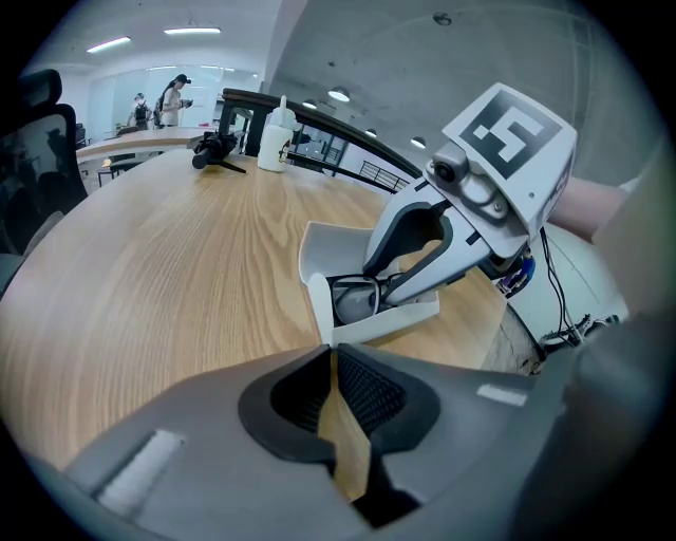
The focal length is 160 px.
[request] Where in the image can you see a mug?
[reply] No mug in view, so I can't say.
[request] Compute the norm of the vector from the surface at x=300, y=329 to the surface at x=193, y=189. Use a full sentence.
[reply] distance from the surface at x=300, y=329 to the surface at x=193, y=189 is roughly 29.4 cm
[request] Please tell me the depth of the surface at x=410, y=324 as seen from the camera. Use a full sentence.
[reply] The range from the camera to the surface at x=410, y=324 is 15.2 cm.
